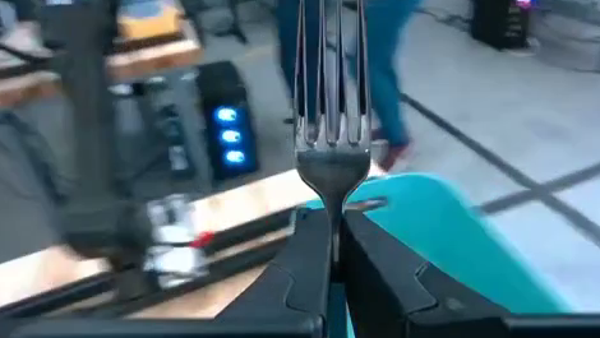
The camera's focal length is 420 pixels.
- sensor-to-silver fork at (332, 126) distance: 0.11 m
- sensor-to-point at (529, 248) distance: 1.61 m
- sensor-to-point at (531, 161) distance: 2.06 m
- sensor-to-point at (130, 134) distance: 2.34 m
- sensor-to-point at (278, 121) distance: 2.67 m
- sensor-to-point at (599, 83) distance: 2.65 m
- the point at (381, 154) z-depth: 2.11 m
